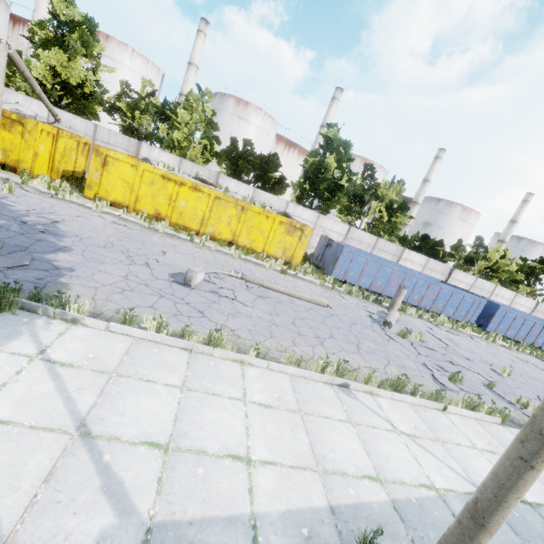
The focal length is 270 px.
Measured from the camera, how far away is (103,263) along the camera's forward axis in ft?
23.8

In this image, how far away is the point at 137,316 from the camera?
5086mm

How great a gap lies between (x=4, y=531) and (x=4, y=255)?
5.71m

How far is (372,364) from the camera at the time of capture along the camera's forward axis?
7.54m

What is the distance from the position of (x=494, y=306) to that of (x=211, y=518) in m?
24.1

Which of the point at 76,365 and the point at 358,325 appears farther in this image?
the point at 358,325

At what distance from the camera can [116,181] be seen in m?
13.5

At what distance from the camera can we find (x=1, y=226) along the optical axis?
7.00m

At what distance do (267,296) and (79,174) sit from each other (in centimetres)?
1563

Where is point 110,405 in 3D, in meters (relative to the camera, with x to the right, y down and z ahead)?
(-2.03, 1.68, 3.44)

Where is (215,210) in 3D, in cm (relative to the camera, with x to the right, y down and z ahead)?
(-302, -329, 1453)

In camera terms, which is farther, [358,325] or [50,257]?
[358,325]

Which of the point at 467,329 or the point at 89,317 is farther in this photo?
the point at 467,329

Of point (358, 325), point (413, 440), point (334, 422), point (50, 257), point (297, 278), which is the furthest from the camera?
point (297, 278)

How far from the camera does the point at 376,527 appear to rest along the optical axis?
3.21 m

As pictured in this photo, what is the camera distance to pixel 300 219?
22.7m

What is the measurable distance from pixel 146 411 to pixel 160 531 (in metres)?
1.36

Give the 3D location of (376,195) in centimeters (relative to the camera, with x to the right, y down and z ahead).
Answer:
(1085, -787, 2812)

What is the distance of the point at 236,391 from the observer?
4512 millimetres

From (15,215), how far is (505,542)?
12825 mm

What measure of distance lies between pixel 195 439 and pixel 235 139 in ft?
80.8

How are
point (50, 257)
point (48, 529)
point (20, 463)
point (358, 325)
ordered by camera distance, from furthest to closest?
point (358, 325) > point (50, 257) > point (20, 463) > point (48, 529)

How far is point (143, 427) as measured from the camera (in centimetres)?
331
